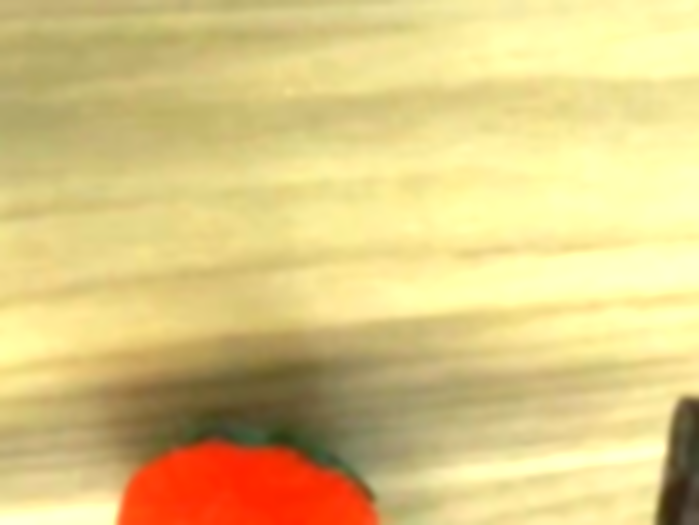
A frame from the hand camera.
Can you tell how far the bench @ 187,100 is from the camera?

20.9 cm

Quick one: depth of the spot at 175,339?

22.5 cm

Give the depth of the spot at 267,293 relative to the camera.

22.5 cm

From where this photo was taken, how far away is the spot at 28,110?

20.4 cm

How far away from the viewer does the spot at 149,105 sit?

20.8 cm

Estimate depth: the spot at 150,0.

20.2 cm

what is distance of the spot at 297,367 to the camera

23.2 cm

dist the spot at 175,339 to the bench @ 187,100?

4.3 cm

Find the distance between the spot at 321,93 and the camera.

21.4 cm

